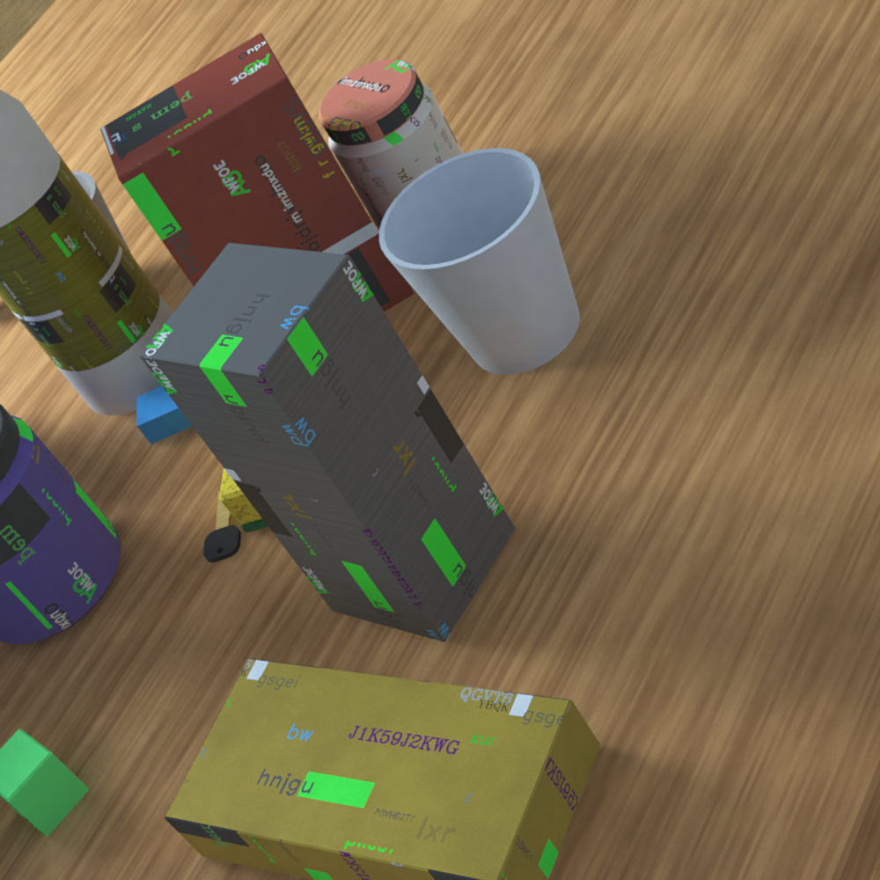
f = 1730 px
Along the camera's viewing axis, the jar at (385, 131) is 975 millimetres out.
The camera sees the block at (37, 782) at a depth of 823 millimetres.
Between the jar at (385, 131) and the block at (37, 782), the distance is 403 millimetres.
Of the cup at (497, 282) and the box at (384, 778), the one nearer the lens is the box.
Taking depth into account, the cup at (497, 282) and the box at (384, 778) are 266 millimetres apart.
